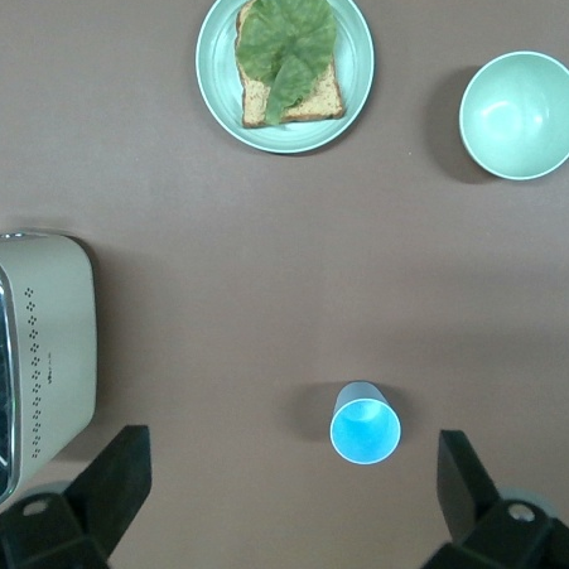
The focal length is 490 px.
If y counts upward from the bottom of the image, does max(y of the cup at (365, 424), y of the toaster at (6, 298)) equal the y of the cup at (365, 424)?
=> no
If someone behind the camera can't find the toaster at (6, 298), should I say check to the left or right of the cup at (365, 424)?
=> left
